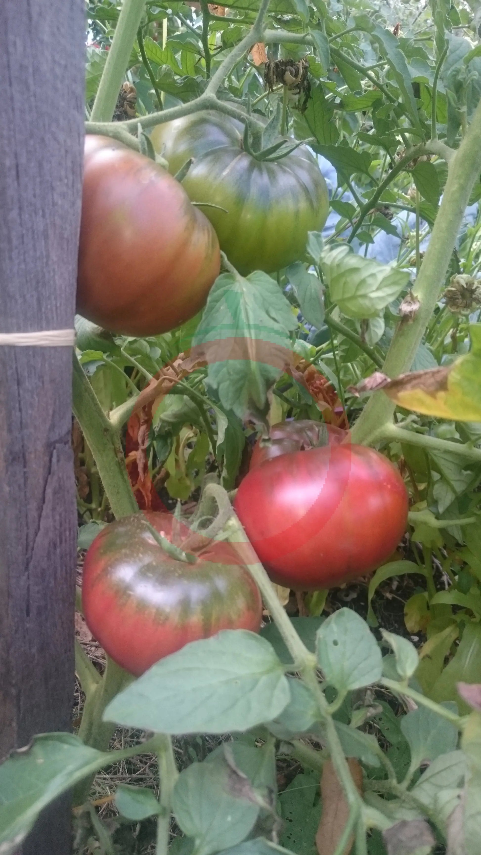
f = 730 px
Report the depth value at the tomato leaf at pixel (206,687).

From the viewpoint of this photo, the tomato leaf at pixel (206,687) is 9.9 in away.

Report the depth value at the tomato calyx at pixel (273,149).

From the viewpoint of this photo, the tomato calyx at pixel (273,149) is 13.8 in away.

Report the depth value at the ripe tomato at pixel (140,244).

From the viewpoint of this photo, the ripe tomato at pixel (140,244) is 11.6 in away.

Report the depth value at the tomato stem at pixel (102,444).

From the viewpoint of this photo, the tomato stem at pixel (102,444) is 14.6 in away.

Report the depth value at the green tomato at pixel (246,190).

From the viewpoint of this photo, the green tomato at pixel (246,190) is 13.8 in away.

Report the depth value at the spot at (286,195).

From the viewpoint of this photo, the spot at (286,195) is 14.1 in away.

